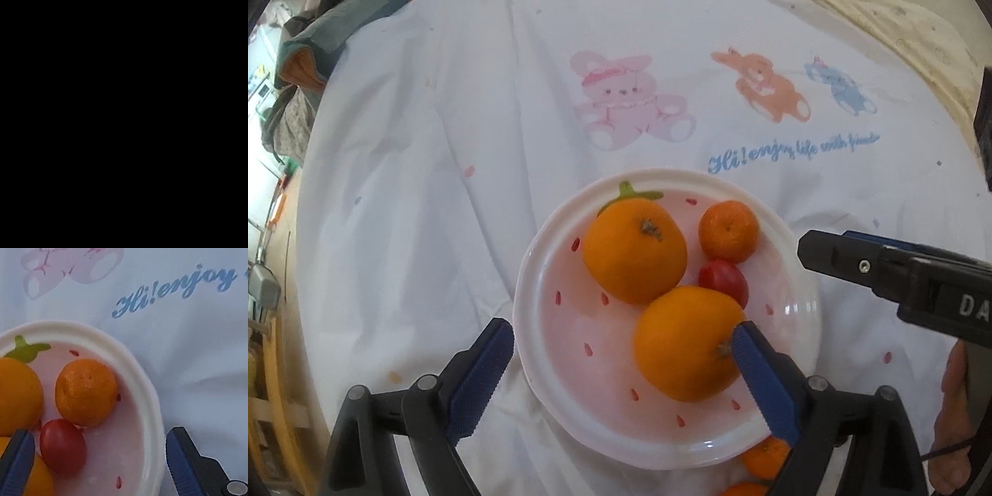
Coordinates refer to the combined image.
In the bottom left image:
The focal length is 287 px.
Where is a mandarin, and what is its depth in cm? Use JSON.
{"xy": [86, 392], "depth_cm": 17.2}
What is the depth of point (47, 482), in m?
0.16
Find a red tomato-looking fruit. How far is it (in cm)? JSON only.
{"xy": [63, 447], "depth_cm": 17.3}
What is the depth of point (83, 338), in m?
0.20
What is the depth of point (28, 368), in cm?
20.5
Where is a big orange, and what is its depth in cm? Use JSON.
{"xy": [1, 397], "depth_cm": 18.3}
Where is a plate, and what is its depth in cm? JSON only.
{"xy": [149, 406], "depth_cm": 16.4}
